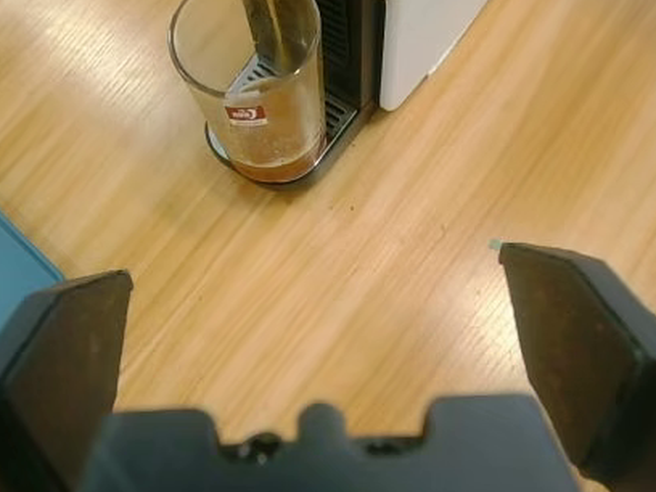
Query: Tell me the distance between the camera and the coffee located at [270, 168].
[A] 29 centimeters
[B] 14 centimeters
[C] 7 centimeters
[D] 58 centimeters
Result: A
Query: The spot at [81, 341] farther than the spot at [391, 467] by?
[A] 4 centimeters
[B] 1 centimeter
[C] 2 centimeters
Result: A
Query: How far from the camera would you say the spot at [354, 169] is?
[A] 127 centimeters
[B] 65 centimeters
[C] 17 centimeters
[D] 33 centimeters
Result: D
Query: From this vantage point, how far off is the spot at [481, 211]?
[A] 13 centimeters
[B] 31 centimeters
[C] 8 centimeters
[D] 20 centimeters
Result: B
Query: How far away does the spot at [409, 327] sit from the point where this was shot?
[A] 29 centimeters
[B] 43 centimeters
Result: A
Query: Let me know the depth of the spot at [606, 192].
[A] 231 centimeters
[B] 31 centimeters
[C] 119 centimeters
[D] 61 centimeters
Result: B
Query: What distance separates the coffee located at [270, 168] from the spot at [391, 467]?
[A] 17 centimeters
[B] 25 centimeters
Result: B
